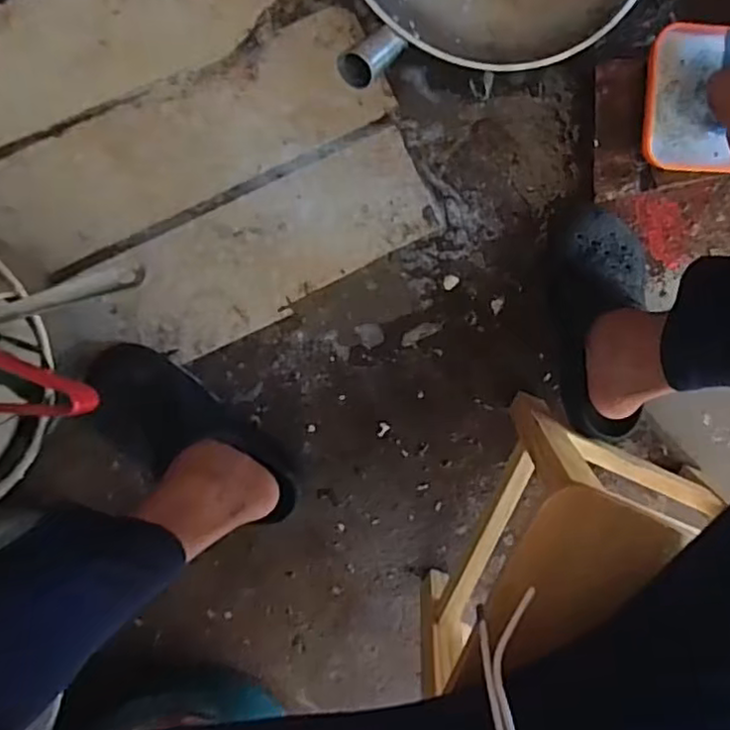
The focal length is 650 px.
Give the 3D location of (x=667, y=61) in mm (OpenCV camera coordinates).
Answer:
(310, -313, 590)

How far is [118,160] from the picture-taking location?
2.470 feet

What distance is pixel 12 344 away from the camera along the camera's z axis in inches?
30.14

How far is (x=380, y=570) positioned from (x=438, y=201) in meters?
0.465

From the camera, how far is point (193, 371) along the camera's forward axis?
0.806 metres

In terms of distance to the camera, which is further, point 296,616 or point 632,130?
point 296,616

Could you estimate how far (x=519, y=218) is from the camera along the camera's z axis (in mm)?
729

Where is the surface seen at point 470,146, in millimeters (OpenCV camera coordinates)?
(124, -255, 716)

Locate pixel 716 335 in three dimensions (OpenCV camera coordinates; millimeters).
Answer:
(324, -27, 548)

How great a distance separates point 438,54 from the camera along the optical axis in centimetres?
61.7

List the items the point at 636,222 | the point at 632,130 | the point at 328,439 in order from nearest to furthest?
the point at 632,130 < the point at 636,222 < the point at 328,439

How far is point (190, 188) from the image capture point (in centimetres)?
75.5

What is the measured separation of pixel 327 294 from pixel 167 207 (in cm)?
19.7

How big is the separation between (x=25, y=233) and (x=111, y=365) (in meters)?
0.169

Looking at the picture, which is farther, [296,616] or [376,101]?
[296,616]

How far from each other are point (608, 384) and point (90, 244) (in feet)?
1.916

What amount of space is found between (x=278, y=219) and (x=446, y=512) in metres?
0.411

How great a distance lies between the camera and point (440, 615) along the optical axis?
0.741m

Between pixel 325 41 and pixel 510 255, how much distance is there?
12.54 inches

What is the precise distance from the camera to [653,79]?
605 millimetres

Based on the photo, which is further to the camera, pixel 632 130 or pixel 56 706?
pixel 56 706

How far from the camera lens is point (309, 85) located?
72.1 centimetres

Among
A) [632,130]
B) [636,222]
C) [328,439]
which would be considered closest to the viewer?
[632,130]
